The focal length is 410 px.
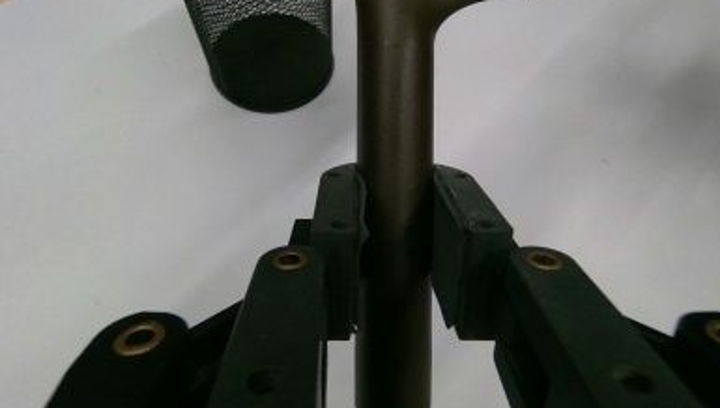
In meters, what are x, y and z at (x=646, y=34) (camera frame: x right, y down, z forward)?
(0.229, -0.136, 0.317)

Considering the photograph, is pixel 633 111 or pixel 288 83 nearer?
pixel 288 83

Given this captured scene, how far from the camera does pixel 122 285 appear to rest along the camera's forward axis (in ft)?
0.70

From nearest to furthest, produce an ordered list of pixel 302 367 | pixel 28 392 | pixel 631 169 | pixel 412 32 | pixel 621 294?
1. pixel 302 367
2. pixel 412 32
3. pixel 28 392
4. pixel 621 294
5. pixel 631 169

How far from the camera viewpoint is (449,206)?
3.43 inches

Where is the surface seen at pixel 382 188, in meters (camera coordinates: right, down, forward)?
(0.005, -0.004, 0.094)

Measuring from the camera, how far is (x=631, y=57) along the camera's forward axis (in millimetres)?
306

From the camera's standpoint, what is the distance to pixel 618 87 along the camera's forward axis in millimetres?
293

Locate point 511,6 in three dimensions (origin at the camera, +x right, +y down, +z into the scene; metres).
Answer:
(0.121, -0.158, 0.320)

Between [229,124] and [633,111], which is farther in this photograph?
[633,111]

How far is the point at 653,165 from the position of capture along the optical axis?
266 millimetres

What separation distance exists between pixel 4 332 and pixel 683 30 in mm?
498

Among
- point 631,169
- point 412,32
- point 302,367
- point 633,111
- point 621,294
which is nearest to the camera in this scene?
point 302,367

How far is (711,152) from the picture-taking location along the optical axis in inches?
10.80

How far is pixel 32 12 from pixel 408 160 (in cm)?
33.5

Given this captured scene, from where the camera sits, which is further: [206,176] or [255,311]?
[206,176]

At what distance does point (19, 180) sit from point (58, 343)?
10.1 centimetres

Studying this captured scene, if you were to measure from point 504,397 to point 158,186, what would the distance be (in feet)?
0.73

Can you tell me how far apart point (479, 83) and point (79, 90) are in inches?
10.53

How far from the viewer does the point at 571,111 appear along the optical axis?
0.920 feet

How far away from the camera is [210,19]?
0.657ft

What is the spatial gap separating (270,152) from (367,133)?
0.17 m

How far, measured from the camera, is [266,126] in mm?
260
